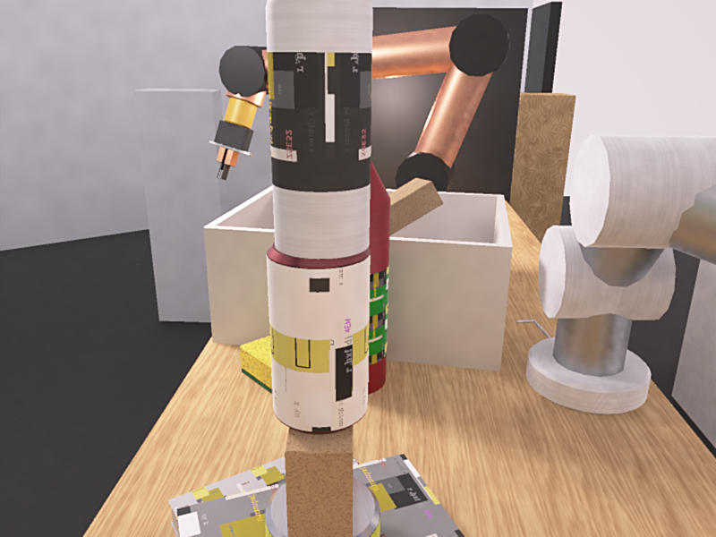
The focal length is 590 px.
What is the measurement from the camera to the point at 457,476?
58.0 cm

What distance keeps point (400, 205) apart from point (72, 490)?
1.387 m

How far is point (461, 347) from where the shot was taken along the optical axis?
0.776 m

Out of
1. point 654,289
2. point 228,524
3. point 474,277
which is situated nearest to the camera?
point 228,524

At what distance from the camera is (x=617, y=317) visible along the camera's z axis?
2.205 ft

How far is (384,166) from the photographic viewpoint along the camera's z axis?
1.708 meters

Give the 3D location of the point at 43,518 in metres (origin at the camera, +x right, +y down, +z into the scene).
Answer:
(-0.834, 0.663, 1.577)

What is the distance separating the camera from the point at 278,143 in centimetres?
34.0

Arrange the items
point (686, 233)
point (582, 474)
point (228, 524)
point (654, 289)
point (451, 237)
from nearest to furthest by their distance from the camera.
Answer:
point (228, 524), point (686, 233), point (582, 474), point (654, 289), point (451, 237)

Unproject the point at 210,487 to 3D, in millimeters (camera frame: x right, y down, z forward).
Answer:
(-130, 194, 526)

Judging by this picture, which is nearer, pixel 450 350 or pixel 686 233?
pixel 686 233

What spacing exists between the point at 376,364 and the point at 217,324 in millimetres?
254

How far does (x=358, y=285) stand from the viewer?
36.6 centimetres

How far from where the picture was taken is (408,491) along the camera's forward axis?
1.658 feet

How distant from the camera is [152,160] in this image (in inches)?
98.71

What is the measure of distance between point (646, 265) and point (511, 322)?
32.3 centimetres

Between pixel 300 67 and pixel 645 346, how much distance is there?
261.3 centimetres

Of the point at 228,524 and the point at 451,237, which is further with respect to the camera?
the point at 451,237

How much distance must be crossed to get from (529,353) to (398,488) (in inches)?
12.51

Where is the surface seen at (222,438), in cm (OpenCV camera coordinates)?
(-14.5, 18.1, 63.5)

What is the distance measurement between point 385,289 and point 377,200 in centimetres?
10.9

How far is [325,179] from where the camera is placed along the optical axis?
0.336 meters
